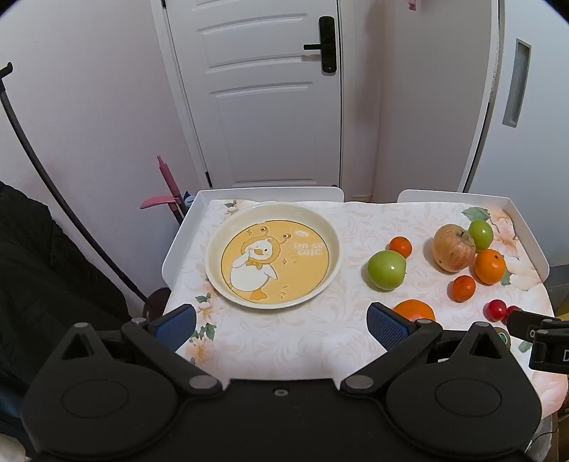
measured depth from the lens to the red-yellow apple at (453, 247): 31.6cm
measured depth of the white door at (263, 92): 109.4cm
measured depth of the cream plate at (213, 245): 39.7cm
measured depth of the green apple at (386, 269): 32.5cm
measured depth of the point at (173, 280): 38.0cm
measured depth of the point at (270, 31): 86.4cm
